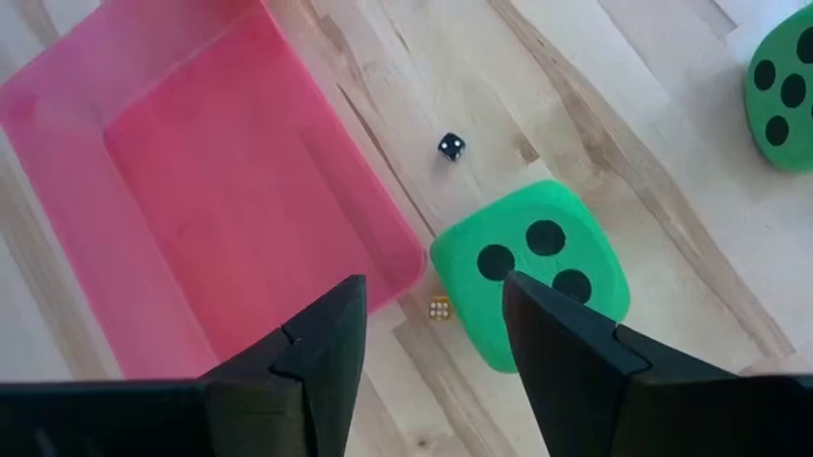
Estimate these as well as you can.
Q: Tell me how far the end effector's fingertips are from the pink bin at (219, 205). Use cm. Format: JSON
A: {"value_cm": 25.1}
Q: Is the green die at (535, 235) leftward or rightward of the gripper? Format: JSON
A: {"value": "right"}
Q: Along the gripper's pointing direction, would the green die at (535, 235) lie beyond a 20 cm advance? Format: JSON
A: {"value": false}
